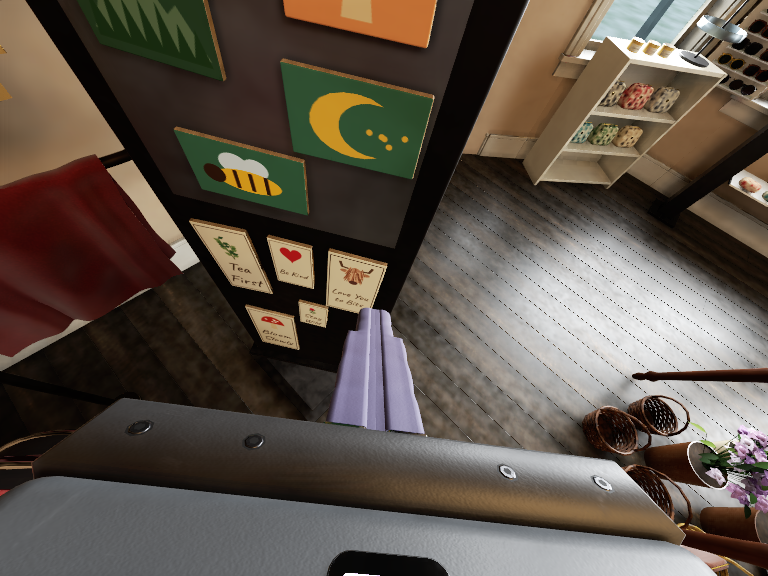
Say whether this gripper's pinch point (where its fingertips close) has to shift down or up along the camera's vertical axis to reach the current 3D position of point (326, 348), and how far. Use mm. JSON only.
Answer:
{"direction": "down", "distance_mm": 130}

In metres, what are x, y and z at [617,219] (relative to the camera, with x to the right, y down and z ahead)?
(1.694, -0.497, 2.098)

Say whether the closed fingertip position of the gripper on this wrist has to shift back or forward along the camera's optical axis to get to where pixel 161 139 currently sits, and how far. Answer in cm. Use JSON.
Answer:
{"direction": "forward", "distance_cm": 7.2}

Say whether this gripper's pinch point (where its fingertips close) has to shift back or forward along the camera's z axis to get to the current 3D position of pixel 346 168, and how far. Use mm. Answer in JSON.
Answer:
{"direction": "forward", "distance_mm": 63}

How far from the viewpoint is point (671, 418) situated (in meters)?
1.310

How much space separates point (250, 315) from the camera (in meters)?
0.625

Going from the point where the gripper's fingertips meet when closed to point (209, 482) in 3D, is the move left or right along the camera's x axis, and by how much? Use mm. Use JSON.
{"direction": "left", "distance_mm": 24}

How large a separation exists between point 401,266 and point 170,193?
293 mm

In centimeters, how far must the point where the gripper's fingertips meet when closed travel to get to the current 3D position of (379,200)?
14.5

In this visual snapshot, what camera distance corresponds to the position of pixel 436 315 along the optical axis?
146.4cm

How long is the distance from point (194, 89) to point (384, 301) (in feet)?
1.121

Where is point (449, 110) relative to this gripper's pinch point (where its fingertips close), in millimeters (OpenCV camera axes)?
(56, -156, 6)

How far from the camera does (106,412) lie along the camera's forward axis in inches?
2.53

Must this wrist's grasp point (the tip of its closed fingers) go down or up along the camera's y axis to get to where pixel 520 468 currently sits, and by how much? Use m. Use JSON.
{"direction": "down", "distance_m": 0.017}

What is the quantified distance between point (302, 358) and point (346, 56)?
2.619 ft

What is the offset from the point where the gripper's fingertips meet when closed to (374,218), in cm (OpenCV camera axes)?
(-0.2, -10.2, 11.1)

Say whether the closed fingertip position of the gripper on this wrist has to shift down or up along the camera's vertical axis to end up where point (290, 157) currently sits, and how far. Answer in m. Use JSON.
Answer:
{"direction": "up", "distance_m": 0.147}

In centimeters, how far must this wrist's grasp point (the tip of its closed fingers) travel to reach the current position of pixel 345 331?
42.8

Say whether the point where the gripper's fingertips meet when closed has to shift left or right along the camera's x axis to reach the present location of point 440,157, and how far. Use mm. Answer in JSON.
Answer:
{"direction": "right", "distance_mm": 56}

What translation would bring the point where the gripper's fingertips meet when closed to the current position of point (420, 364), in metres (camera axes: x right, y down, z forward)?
(0.175, 0.324, 1.118)
